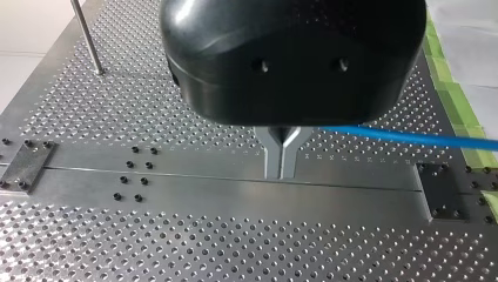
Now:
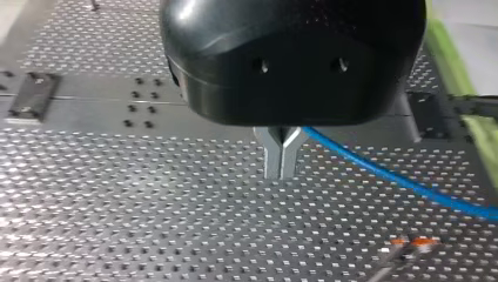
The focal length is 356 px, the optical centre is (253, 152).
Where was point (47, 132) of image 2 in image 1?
[34, 206]
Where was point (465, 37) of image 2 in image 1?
[483, 100]
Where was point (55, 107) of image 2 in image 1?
[47, 178]
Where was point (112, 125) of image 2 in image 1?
[101, 198]
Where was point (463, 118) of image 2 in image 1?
[482, 194]
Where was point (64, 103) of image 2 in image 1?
[56, 174]
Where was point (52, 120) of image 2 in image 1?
[41, 192]
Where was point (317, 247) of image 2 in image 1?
out of view
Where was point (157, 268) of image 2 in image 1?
out of view
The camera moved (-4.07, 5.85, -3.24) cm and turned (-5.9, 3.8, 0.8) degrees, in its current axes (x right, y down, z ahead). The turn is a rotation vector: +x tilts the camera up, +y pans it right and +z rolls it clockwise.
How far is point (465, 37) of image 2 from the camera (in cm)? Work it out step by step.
Match in image 1: (483, 100)
Lens distortion: small
Without the rotation = (483, 100) rotated by (5.9, -3.8, -0.8) degrees = (454, 62)
Shift in y = 62 − 37 = 25 px
Pixels from centre = 62 − 152 = -90 px
Depth = (focal length × move down − pixels from centre × move ahead) ÷ shift = (356 × 5.85 − (-90) × (-3.24)) ÷ 25 = (2082.6 − 291.6) ÷ 25 = 1791 ÷ 25 = 71.6 cm
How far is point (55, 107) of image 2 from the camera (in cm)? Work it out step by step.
Match in image 1: (47, 178)
Lens distortion: small
Without the rotation = (47, 178) rotated by (5.9, -3.8, -0.8) degrees = (15, 145)
Shift in x = 15 − 55 = -40 px
Pixels from centre = 15 − 253 = -238 px
Depth = (focal length × move right − pixels from centre × move ahead) ÷ shift = (356 × (-4.07) − (-238) × (-3.24)) ÷ (-40) = (-1448.92 − 771.12) ÷ (-40) = -2220.04 ÷ (-40) = 55.5 cm
